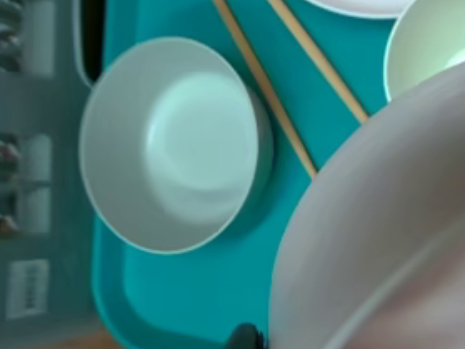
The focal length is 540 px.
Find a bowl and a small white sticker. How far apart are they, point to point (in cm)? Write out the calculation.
Bowl: pixel (177, 132), depth ≈ 34.8 cm
Small white sticker: pixel (29, 273), depth ≈ 31.7 cm
Offset in the image plane ≈ 11.8 cm
Depth offset = 34.8 - 31.7 = 3.1 cm
Distance = √(offset in the image plane² + depth offset²) = √(11.8² + 3.1²) = 12.2 cm
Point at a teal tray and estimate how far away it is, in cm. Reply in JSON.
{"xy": [177, 299], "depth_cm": 35.0}
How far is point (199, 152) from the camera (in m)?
0.341
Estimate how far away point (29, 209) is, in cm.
32.4
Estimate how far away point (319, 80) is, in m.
0.313
